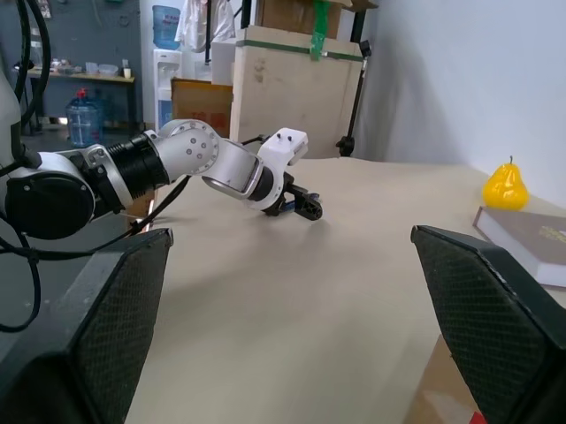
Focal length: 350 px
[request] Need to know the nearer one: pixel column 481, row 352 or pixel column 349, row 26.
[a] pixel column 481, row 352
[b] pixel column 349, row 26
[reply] [a]
